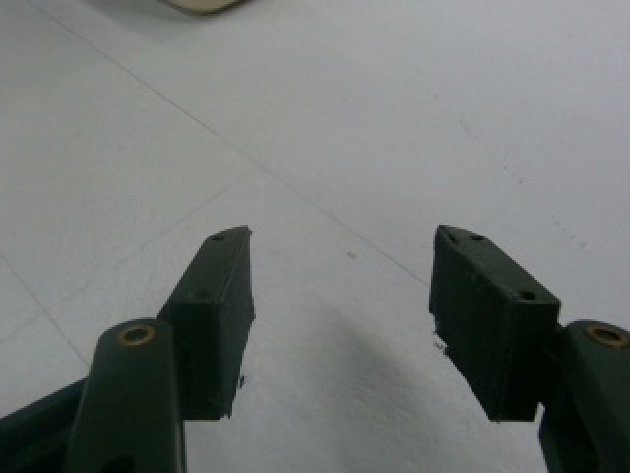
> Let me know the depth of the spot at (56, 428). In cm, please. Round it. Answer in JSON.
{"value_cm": 6}
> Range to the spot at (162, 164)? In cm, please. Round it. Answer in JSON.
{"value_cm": 17}
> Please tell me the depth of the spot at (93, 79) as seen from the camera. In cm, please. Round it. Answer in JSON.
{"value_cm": 20}
